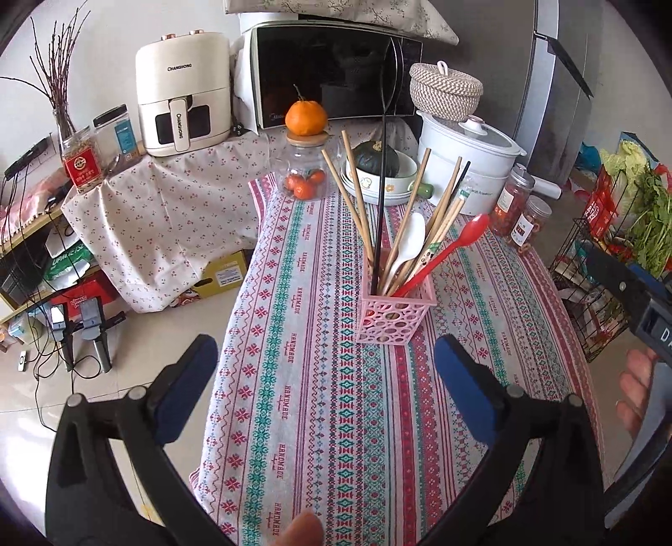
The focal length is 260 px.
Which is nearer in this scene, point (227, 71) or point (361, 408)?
point (361, 408)

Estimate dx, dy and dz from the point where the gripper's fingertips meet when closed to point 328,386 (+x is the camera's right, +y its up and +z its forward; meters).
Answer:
(0.005, -0.105, 0.142)

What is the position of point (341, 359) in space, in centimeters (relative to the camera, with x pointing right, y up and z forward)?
(2.1, -11.5, 29.7)

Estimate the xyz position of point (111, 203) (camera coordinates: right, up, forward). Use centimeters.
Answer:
(-50.6, 14.4, 44.6)

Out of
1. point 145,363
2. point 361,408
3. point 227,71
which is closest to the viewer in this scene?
point 361,408

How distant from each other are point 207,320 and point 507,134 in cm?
101.5

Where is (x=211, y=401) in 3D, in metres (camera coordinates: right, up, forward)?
(-0.130, -0.159, 0.248)

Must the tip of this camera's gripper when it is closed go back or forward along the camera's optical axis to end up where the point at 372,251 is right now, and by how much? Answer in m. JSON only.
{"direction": "forward", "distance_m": 0.143}

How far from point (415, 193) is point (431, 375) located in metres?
0.216

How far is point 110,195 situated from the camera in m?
0.437

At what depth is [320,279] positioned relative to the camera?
0.376 meters

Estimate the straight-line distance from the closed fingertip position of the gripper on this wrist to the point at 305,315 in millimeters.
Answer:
214

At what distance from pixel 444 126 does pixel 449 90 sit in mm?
80

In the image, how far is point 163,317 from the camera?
660 millimetres

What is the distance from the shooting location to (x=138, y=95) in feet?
1.230

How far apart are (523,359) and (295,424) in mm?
330

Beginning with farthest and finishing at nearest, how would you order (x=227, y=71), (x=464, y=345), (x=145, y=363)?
(x=145, y=363) → (x=227, y=71) → (x=464, y=345)

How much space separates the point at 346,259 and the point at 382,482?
32.0 cm

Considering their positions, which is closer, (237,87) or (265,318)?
(265,318)

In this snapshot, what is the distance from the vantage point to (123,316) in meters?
0.610

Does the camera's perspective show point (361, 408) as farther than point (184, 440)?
No

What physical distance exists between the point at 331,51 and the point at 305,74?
0.270 ft

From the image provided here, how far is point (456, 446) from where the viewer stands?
211 mm

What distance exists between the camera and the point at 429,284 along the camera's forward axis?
0.836 feet

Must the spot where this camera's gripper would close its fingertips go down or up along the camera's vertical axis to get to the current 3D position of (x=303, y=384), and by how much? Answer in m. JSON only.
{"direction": "down", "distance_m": 0.104}

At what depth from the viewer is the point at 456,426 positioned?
0.229 meters

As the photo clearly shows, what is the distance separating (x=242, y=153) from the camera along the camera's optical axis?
55.7 cm
